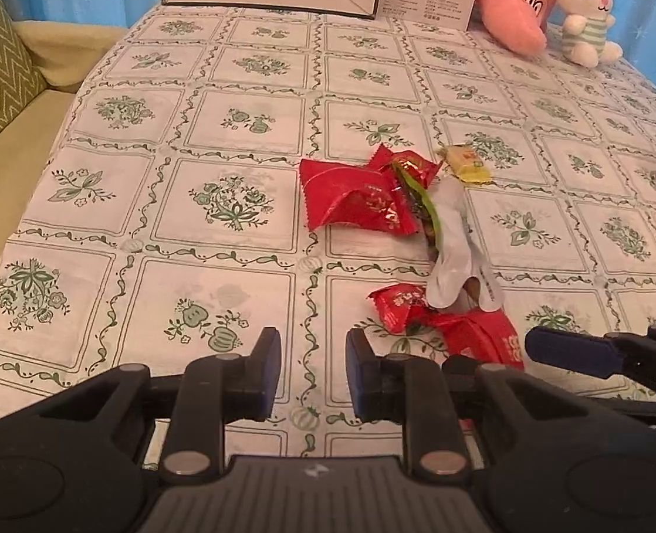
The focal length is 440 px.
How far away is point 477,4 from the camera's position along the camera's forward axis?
0.506 meters

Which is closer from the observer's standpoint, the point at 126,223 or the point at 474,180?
the point at 126,223

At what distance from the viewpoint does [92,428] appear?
65 millimetres

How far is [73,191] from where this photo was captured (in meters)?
0.249

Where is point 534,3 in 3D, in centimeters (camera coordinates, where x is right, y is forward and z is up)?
(29.1, 47.7, 35.7)

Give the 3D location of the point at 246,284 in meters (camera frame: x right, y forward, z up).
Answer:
(-0.043, 0.229, -0.010)

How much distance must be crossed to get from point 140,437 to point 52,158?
0.269 metres

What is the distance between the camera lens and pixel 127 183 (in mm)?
260

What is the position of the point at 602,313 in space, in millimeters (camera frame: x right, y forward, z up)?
(180, 247, -34)

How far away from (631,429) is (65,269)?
253 millimetres

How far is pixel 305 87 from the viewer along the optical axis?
35.3cm

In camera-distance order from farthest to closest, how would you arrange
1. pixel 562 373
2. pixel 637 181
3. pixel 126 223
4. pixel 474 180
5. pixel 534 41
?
pixel 534 41 > pixel 637 181 > pixel 474 180 > pixel 126 223 > pixel 562 373

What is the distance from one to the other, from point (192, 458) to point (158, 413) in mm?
33

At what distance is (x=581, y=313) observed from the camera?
9.66 inches

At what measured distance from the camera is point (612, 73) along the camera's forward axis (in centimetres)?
53.6

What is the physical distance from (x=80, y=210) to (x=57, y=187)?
0.101 ft

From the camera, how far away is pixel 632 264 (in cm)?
27.9

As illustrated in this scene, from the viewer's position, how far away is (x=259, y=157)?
294 mm

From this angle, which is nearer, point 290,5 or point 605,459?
point 605,459

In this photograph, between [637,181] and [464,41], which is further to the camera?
[464,41]

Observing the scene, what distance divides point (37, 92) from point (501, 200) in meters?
1.075

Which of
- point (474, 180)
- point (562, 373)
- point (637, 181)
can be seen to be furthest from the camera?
point (637, 181)

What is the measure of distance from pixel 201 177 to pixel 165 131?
0.198 feet
